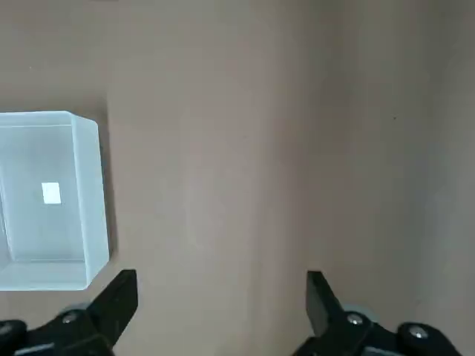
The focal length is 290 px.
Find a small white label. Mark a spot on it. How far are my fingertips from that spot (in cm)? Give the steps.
Where the fingertips would meet: at (223, 275), depth ~ 15.6 cm
Small white label: at (50, 193), depth ~ 61.1 cm
Forward = object depth - fingertip depth = 61.1 - 15.6 = 45.5 cm
Right of the fingertips ~ -39.4 cm
Down from the fingertips ~ -2.7 cm
Total distance = sqrt(forward**2 + right**2 + down**2) = sqrt(45.5**2 + (-39.4)**2 + (-2.7)**2) = 60.2 cm
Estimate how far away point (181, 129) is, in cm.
58.7
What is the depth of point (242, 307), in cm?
63.5
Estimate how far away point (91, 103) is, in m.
0.585
